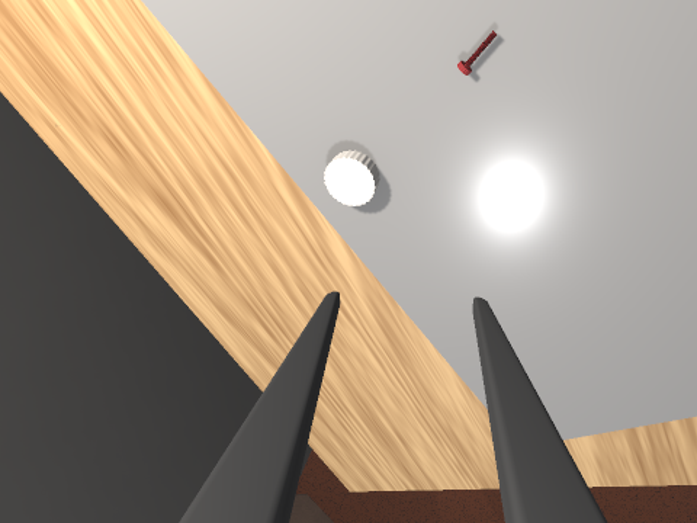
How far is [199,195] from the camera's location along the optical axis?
438mm

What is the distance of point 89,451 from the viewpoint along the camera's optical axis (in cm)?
54.3

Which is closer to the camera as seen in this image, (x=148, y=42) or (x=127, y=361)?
(x=148, y=42)

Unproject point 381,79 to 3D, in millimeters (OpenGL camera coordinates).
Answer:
(23, 124, -319)

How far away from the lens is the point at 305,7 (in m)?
0.310

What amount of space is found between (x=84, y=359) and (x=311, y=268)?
30.4 centimetres

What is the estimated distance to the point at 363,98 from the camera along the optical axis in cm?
33.2

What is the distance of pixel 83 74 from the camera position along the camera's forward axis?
0.403 m

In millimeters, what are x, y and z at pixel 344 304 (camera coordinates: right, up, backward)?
(-2, -41, -460)

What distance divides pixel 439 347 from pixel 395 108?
0.772 ft

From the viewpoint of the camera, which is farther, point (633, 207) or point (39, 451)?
point (39, 451)

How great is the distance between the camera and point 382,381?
1.679ft

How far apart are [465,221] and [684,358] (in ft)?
0.717

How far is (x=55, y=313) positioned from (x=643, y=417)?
0.618 meters

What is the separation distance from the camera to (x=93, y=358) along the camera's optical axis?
0.571 meters

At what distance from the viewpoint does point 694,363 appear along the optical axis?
0.366 metres

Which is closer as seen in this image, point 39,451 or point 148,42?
point 148,42
